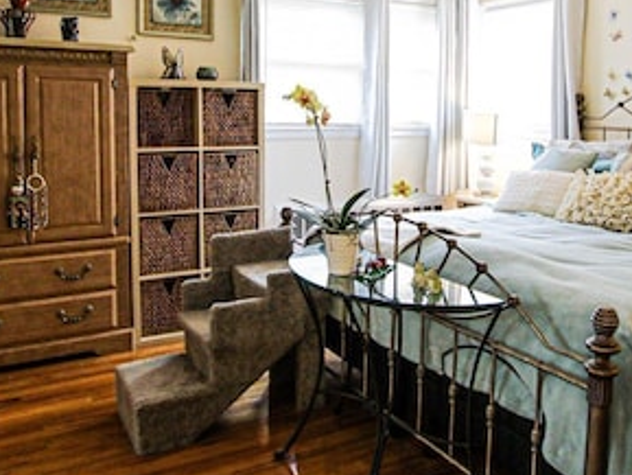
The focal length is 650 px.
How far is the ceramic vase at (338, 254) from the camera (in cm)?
230.1
